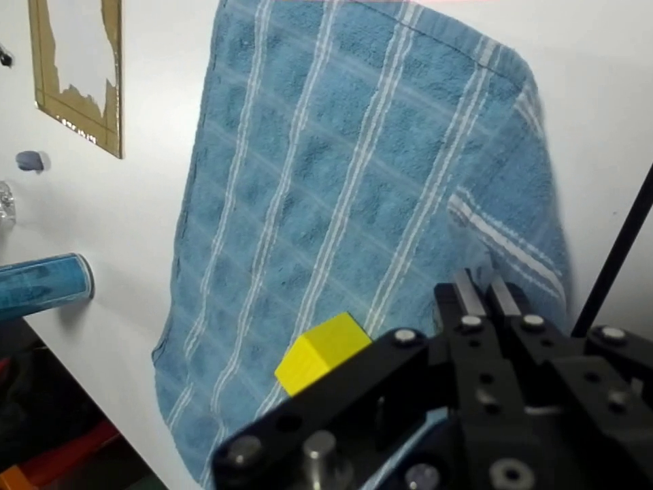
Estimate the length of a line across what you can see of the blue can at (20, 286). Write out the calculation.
Physical size ~ 6.2 cm
Opposite edges: (15, 264), (26, 314)
Size in pixels = sqrt((26 - 15)**2 + (314 - 264)**2) = 51 px
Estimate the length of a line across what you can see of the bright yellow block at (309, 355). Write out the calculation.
Physical size ~ 6.7 cm
Opposite edges: (277, 378), (357, 324)
Size in pixels = sqrt((357 - 277)**2 + (378 - 324)**2) = 97 px
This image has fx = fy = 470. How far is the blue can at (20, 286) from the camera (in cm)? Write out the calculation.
Distance = focal length * physical size / size in pixels = 470 * 6.2 / 51 = 57.1 cm
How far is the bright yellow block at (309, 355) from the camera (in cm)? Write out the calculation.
Distance = focal length * physical size / size in pixels = 470 * 6.7 / 97 = 32.5 cm
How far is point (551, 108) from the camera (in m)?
0.235
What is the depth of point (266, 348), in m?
0.412
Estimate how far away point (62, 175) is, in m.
0.601
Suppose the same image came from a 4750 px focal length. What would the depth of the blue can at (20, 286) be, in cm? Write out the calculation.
Distance = focal length * physical size / size in pixels = 4750 * 6.2 / 51 = 577.5 cm
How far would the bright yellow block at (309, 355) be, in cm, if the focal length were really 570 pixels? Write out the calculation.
Distance = focal length * physical size / size in pixels = 570 * 6.7 / 97 = 39.4 cm
